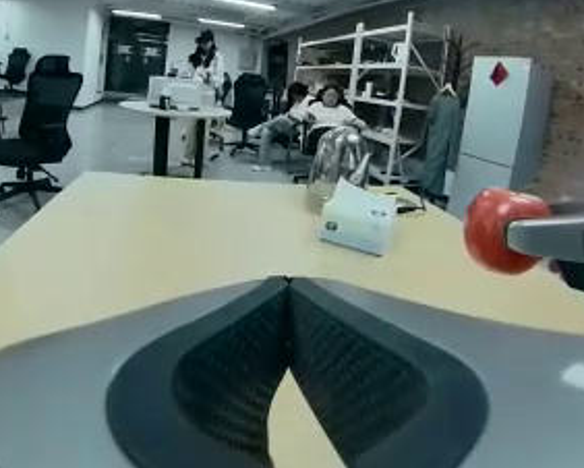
The apple at (487,230) appears at a camera distance of 24 cm.
Relative to the camera, the spot at (160,199) sits at a depth of 69 cm.
Measured from the camera, the spot at (123,75) sits behind the spot at (218,274) by 383 cm.
Along the camera's viewing axis, the spot at (106,220) is 56 cm out.
Looking through the camera, the spot at (344,210) is about 60 cm away.
In camera coordinates, the spot at (303,119) has a depth of 317 cm.
